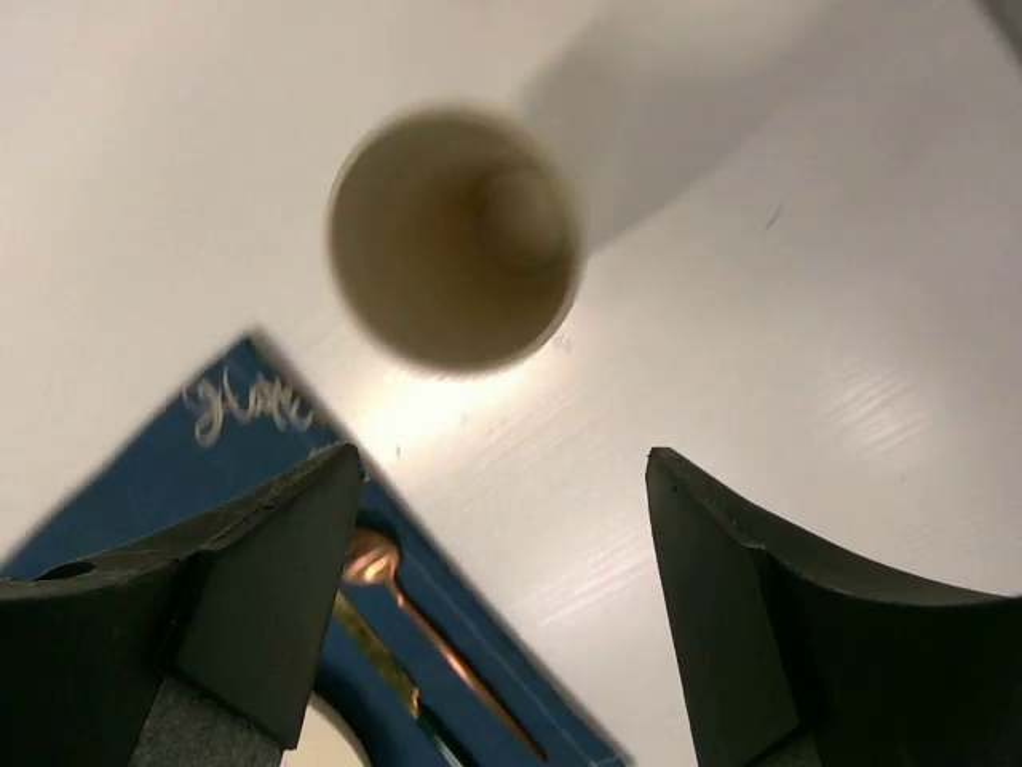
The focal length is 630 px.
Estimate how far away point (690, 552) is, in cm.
11.0
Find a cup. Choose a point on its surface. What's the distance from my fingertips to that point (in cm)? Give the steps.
Where the fingertips would meet: at (500, 459), depth ≈ 14.9 cm
Cup: at (455, 238), depth ≈ 29.9 cm
Forward = object depth − fingertip depth = 29.9 − 14.9 = 15.0 cm
Right of the fingertips ≈ -2.7 cm
Down from the fingertips ≈ -8.6 cm
Total distance = √(forward² + right² + down²) = √(15.0² + (-2.7)² + (-8.6)²) = 17.5 cm
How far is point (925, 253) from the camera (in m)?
0.29
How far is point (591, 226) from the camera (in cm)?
31.4
